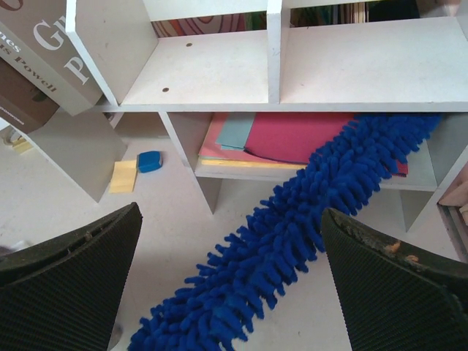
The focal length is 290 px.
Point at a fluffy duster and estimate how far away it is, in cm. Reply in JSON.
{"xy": [208, 314], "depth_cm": 23.6}
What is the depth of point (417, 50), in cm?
29.9
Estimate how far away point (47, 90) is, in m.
0.31
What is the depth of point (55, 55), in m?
0.28
